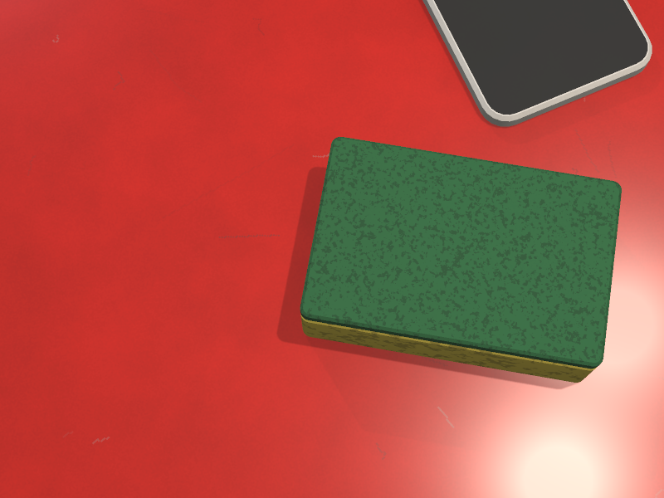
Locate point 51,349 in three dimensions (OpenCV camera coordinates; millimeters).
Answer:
(-100, 36, 406)

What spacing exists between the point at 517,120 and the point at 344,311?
10.7 cm

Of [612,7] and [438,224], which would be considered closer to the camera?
[438,224]

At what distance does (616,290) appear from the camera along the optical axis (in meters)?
0.412

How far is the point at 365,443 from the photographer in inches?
15.58

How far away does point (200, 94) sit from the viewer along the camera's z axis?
435 millimetres

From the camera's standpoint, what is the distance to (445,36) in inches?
17.13

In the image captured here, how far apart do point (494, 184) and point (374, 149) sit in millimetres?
43

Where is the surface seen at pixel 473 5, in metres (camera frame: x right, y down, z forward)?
(0.054, -0.094, 0.437)

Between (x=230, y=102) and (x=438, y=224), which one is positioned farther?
(x=230, y=102)

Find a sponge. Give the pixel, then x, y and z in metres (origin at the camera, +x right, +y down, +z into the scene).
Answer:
[462,260], at (0.044, 0.004, 0.382)

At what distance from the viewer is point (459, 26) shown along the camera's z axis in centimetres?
43.4

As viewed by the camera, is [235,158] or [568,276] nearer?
[568,276]

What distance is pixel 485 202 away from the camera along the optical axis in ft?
1.273

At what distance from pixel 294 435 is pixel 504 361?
77mm

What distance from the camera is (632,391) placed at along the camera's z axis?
40.1cm

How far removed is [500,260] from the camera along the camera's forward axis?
0.382 metres

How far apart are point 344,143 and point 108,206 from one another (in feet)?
0.308
